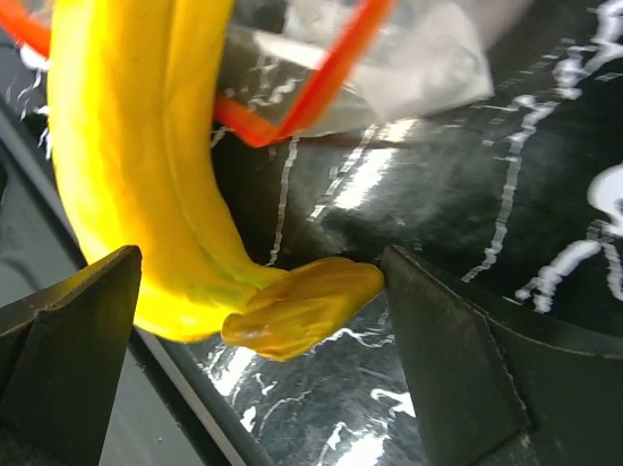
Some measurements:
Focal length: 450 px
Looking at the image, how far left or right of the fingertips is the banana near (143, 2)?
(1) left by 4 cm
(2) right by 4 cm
(1) left by 4 cm
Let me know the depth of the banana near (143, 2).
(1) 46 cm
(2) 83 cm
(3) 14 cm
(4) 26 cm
(3) 14 cm
